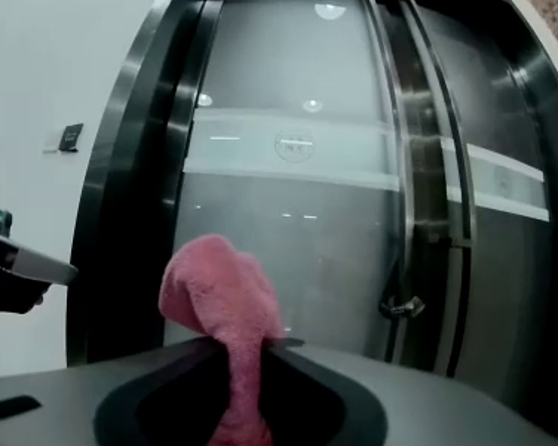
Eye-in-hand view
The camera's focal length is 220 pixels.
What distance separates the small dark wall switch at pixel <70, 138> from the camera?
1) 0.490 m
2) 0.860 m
1) 0.490 m
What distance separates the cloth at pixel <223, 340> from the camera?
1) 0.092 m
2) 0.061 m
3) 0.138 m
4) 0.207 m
1) 0.092 m
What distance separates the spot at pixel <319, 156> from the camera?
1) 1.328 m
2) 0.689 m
2) 0.689 m
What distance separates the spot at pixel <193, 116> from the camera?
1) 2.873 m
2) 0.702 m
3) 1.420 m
2) 0.702 m
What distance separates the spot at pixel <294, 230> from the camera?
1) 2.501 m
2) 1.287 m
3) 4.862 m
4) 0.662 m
4) 0.662 m
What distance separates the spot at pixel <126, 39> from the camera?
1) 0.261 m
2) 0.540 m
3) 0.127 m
2) 0.540 m
